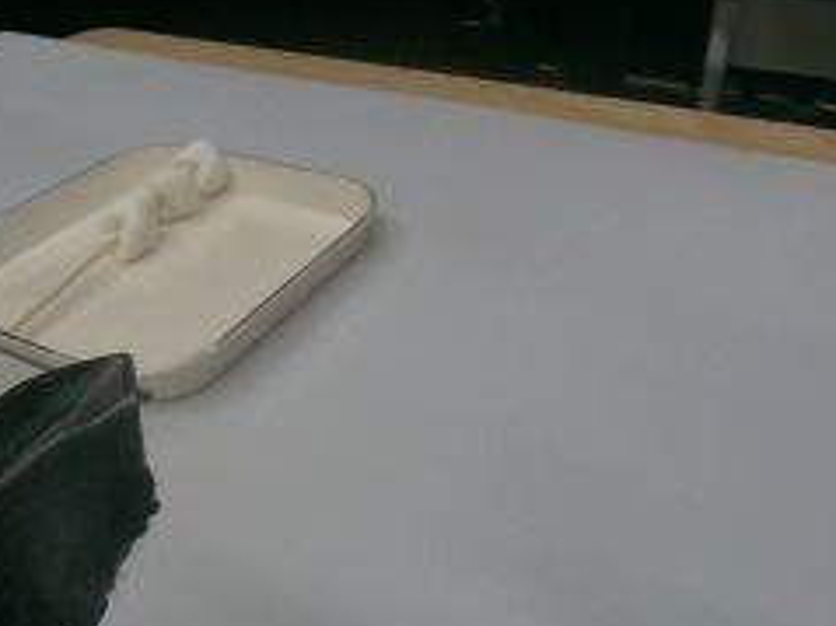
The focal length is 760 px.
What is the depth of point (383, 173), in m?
0.39
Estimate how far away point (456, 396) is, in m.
0.25
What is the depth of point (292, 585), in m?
0.20
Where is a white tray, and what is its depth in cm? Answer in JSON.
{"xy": [183, 306], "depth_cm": 29.9}
